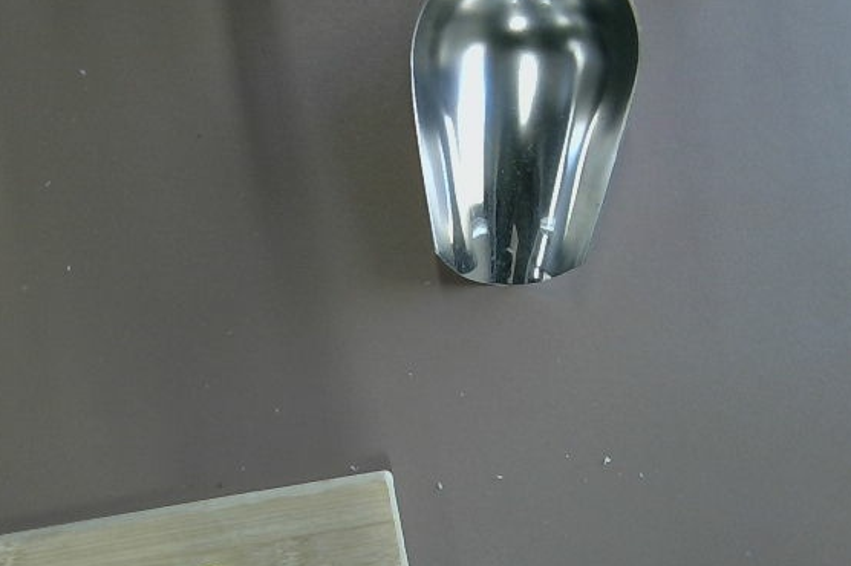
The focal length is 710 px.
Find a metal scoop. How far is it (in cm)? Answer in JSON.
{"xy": [525, 34], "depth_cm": 31.1}
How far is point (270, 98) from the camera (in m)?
0.34
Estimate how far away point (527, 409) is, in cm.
34.0
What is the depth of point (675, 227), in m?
0.34
